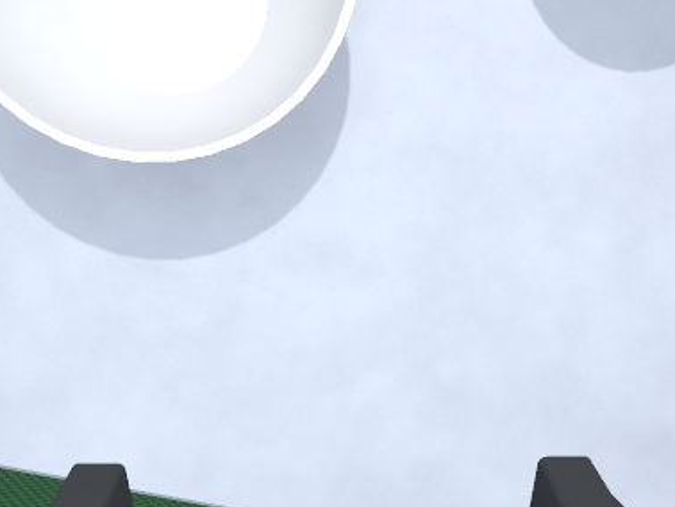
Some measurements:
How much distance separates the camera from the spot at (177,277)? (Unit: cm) approximately 21.7 cm
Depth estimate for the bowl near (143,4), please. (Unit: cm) approximately 21.7 cm
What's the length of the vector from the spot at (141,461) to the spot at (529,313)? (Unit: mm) approximately 161 mm
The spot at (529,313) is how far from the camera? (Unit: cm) approximately 22.6 cm
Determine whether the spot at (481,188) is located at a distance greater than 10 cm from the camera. yes
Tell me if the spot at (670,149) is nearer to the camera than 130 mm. no
